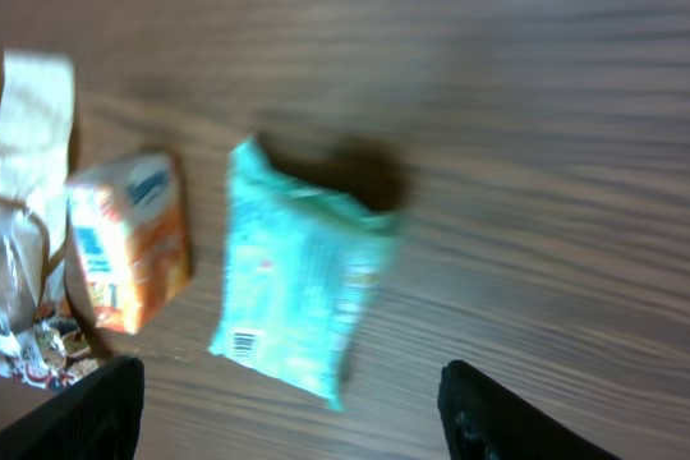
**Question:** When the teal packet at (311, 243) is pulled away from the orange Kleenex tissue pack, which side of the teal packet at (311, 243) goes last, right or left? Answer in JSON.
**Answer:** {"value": "left"}

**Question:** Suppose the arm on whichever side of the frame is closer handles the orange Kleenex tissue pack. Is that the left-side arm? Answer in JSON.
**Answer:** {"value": "yes"}

